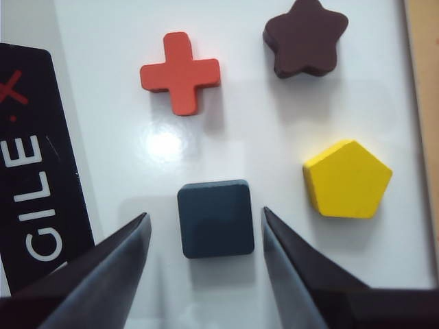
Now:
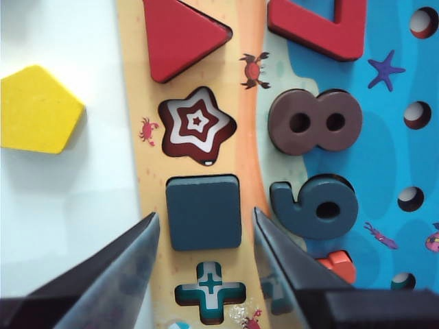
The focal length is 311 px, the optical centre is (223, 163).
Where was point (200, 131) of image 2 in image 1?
out of view
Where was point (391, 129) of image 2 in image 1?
out of view
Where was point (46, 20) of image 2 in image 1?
[346, 98]
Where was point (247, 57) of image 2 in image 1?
out of view
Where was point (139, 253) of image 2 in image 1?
on the gripper
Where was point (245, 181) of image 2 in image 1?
out of view
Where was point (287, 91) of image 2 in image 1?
out of view
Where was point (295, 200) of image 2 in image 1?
out of view
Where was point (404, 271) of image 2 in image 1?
out of view
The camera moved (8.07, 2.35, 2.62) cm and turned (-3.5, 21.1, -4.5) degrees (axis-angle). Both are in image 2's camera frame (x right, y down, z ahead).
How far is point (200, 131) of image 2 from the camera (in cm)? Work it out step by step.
In image 1: out of view, so can't triangulate
Depth by eye ≈ 15.2 cm
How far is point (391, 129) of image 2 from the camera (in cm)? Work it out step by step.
In image 1: out of view, so can't triangulate
Depth by eye ≈ 14.9 cm
